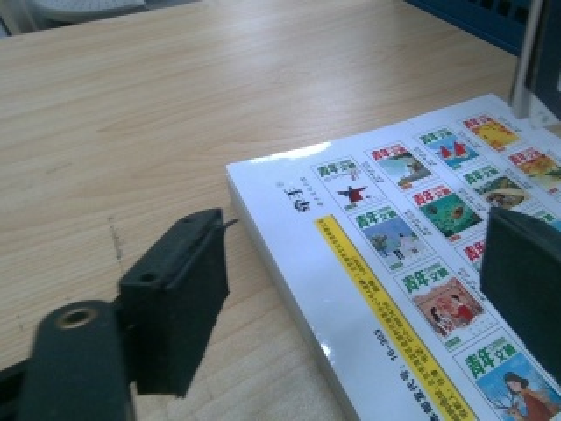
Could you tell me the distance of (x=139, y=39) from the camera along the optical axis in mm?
347

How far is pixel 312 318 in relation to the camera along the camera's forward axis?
13.9cm

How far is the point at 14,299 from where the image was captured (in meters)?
0.176

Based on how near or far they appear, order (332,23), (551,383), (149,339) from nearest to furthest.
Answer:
1. (149,339)
2. (551,383)
3. (332,23)

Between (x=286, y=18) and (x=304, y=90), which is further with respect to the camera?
(x=286, y=18)

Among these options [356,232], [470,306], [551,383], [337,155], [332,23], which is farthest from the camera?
[332,23]

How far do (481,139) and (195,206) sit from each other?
16.5 centimetres

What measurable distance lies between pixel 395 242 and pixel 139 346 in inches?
4.68

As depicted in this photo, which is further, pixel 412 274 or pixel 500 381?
pixel 412 274

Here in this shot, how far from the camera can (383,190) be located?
0.184m

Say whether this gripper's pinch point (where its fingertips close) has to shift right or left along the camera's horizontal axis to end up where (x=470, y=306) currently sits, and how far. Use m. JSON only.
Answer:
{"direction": "right", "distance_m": 0.054}

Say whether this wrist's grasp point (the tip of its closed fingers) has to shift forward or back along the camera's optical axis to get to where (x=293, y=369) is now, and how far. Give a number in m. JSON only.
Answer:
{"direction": "forward", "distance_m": 0.036}

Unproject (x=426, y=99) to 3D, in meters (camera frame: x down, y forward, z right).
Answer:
(-0.082, 0.271, 0.108)

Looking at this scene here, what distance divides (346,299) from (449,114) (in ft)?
0.483

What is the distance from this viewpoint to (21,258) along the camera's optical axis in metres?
0.191

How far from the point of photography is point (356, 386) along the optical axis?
0.404 feet

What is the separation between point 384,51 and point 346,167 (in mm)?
179

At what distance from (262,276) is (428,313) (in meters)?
0.075

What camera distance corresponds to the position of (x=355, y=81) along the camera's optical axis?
29.0cm

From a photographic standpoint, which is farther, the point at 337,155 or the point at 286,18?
the point at 286,18

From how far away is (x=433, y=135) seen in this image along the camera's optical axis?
0.213m

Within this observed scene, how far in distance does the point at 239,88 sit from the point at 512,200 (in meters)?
0.200

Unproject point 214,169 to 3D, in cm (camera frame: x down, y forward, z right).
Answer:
(-2.4, 22.8, -3.8)

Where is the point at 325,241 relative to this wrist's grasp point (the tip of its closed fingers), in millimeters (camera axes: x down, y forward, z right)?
(6, 51, 0)

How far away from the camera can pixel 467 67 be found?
0.300 metres

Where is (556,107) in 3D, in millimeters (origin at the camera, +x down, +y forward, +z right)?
(-45, 156, 122)

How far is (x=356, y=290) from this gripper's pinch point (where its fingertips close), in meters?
0.043
